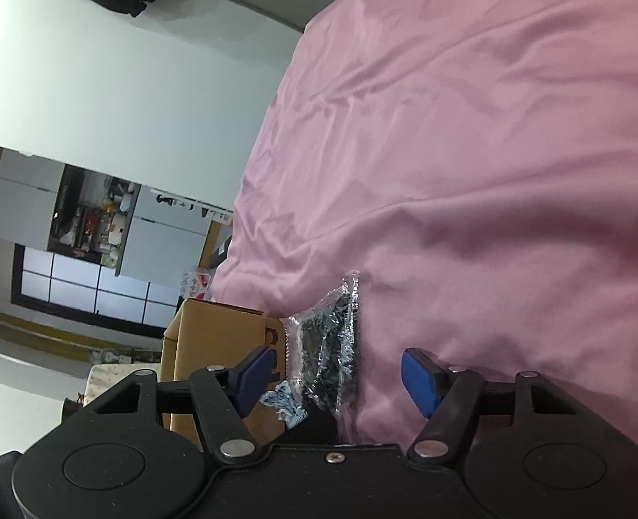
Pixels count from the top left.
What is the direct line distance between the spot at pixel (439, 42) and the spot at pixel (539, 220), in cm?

15.7

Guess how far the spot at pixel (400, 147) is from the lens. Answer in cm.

19.2

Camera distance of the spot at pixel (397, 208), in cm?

16.1

